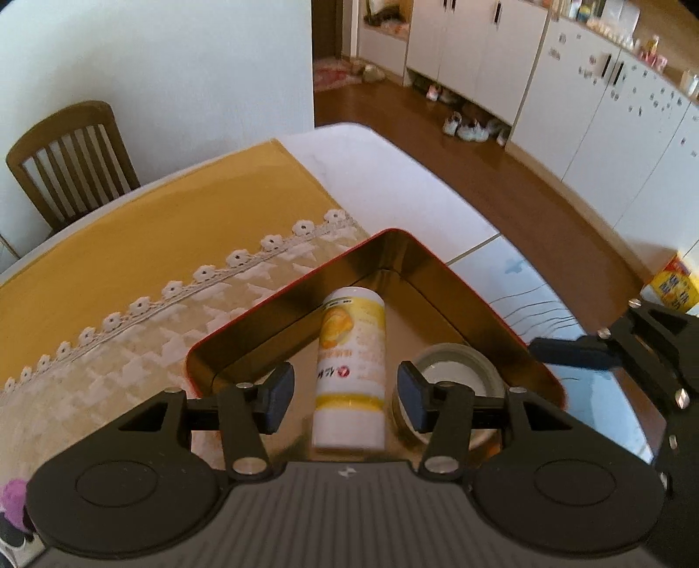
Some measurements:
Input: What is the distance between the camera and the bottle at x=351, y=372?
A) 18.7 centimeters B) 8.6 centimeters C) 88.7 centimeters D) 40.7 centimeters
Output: A) 18.7 centimeters
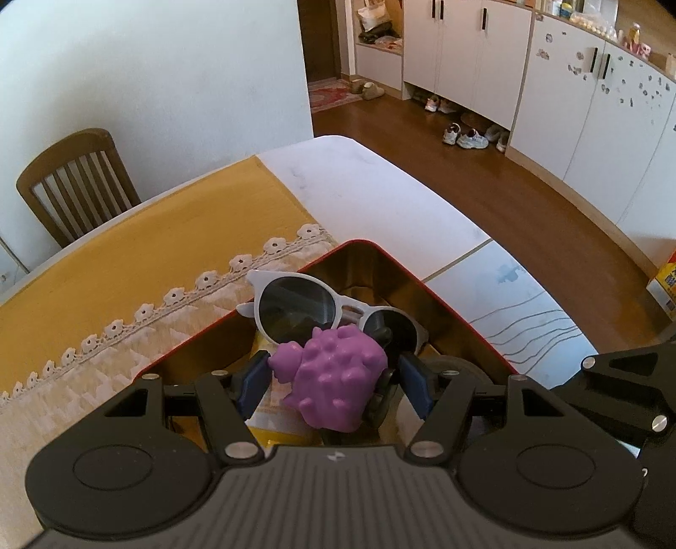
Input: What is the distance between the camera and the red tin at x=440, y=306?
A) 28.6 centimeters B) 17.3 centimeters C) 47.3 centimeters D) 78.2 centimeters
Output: B) 17.3 centimeters
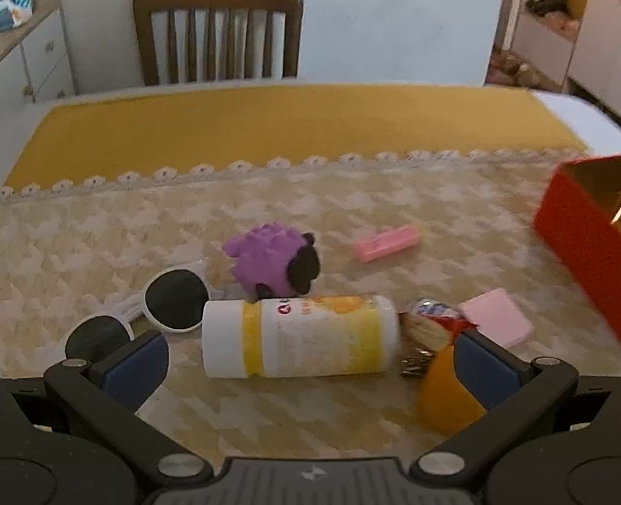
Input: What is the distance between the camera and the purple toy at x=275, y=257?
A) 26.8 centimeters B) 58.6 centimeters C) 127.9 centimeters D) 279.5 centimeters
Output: A) 26.8 centimeters
